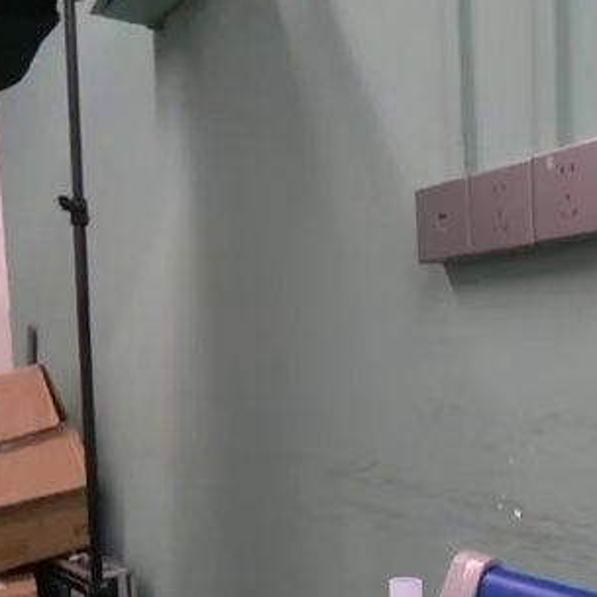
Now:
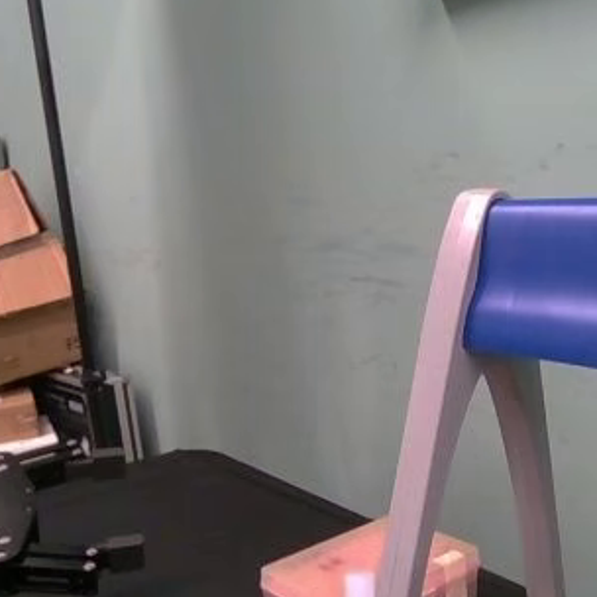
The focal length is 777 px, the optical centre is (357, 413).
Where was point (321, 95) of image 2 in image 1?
[334, 337]
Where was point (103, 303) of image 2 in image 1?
[114, 492]
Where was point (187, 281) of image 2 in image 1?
[198, 484]
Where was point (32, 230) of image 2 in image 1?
[53, 421]
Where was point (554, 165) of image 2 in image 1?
[549, 431]
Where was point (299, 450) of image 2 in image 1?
out of view
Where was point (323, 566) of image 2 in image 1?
out of view
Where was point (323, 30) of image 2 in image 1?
[338, 282]
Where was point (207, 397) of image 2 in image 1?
out of view
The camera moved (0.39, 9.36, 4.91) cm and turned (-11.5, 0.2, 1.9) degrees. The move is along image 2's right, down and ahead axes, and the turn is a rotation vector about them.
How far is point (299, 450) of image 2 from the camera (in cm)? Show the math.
In image 1: out of view, so can't triangulate
Estimated depth ≈ 126.8 cm
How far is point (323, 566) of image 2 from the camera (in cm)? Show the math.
In image 1: out of view, so can't triangulate
Estimated depth ≈ 48.2 cm
